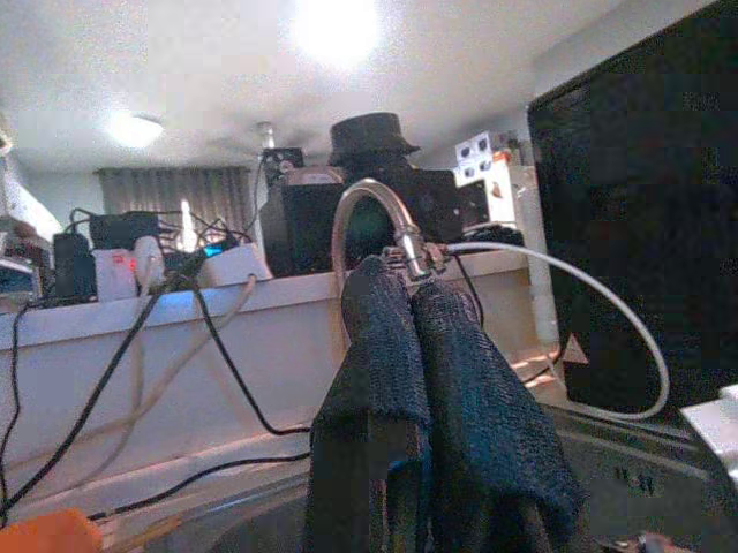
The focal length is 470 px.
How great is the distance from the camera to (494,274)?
77.7 cm

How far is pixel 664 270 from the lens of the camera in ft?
1.710

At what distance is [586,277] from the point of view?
46.9 cm

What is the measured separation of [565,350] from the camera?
663mm

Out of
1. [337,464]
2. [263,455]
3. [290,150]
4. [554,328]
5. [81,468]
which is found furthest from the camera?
[290,150]

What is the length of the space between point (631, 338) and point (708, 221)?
0.522 feet

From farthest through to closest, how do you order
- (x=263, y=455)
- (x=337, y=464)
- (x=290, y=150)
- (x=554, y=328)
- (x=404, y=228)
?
(x=290, y=150) → (x=554, y=328) → (x=263, y=455) → (x=404, y=228) → (x=337, y=464)

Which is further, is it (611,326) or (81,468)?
(611,326)

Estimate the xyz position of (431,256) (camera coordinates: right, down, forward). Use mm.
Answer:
(52, -21, 430)

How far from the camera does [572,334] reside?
64.6 cm

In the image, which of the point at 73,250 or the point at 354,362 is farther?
the point at 73,250

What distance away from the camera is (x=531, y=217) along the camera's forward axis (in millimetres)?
678

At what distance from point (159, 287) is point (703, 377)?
0.612m

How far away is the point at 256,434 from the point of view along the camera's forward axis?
1.932ft

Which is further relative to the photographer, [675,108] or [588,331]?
[588,331]

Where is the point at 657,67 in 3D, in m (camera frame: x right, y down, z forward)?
(0.308, -0.232, 0.504)

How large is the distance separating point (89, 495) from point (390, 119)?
2.288 ft

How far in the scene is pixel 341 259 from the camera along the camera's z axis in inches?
23.28

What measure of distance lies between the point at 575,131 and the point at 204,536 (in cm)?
62.9

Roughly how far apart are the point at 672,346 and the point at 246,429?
51.3cm

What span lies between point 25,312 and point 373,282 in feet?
1.715

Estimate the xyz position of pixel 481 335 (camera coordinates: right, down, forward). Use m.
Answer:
(0.018, 0.010, 0.078)

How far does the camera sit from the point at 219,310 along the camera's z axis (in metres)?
0.548
